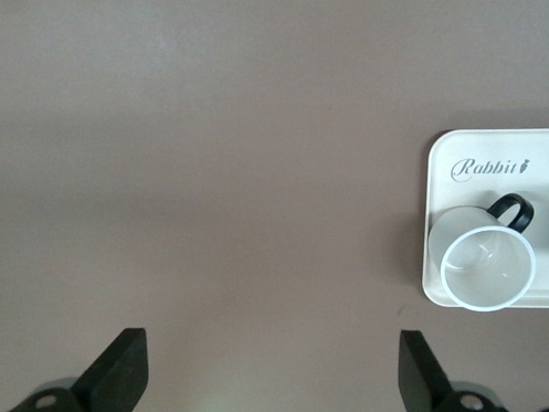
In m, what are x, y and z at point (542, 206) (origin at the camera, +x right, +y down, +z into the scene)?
(0.315, 0.000, 0.482)

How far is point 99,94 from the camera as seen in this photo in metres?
0.519

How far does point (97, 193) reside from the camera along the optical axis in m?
0.557

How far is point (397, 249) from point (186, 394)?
36.8 centimetres

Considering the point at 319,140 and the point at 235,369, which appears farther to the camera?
the point at 235,369

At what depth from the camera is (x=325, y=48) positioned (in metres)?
0.468

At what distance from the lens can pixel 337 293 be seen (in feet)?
1.807

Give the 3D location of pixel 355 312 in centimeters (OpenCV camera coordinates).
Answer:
(10.5, 13.8, 55.5)

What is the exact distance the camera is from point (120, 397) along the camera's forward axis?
0.135 meters

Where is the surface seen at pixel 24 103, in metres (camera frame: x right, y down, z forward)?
(-0.306, -0.126, 0.536)

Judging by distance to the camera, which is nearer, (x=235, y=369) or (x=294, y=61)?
(x=294, y=61)

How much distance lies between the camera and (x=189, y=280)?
0.574 m

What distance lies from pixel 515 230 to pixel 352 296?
0.213 m

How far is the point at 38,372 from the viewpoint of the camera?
2.139 ft

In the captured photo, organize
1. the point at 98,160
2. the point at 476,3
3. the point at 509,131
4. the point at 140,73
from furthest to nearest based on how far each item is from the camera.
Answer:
the point at 98,160 > the point at 140,73 > the point at 509,131 > the point at 476,3

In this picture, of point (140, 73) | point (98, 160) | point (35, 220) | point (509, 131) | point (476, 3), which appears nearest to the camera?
point (476, 3)

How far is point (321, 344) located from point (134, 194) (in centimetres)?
31.3

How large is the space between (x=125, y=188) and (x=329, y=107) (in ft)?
0.899

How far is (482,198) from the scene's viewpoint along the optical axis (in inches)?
19.26

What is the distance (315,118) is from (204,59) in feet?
0.472

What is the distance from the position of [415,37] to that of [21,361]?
27.33 inches

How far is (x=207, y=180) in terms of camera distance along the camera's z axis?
1.743 feet

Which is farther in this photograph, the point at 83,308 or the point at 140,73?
the point at 83,308
